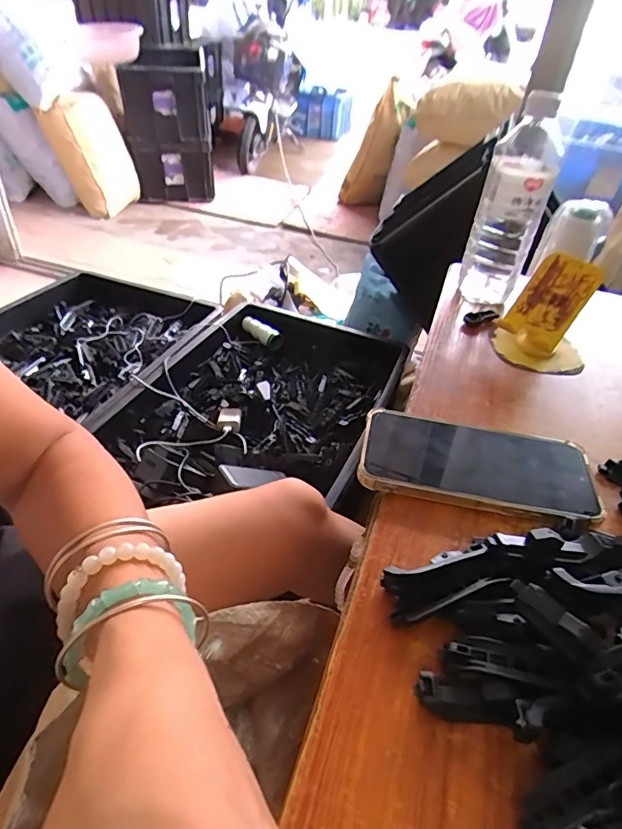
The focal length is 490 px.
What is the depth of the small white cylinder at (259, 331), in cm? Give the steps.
Edges: (241, 321), (281, 344)
Actual size across the view ≈ 10.3 cm
Size in pixels = √((281 - 241)² + (344 - 321)²) = 46 px
Distance from the camera = focal length × actual size / size in pixels = 490 × 10.3 / 46 = 109.7 cm
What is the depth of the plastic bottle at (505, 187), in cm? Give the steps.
Edges: (547, 92), (483, 307)
Actual size across the view ≈ 25.0 cm
Size in pixels = √((547 - 483)² + (307 - 92)²) = 224 px
Distance from the camera = focal length × actual size / size in pixels = 490 × 25.0 / 224 = 54.7 cm
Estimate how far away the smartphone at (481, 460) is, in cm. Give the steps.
Edges: (362, 448), (597, 491)
Actual size across the view ≈ 17.8 cm
Size in pixels = √((597 - 362)² + (491 - 448)²) = 239 px
Distance from the camera = focal length × actual size / size in pixels = 490 × 17.8 / 239 = 36.5 cm
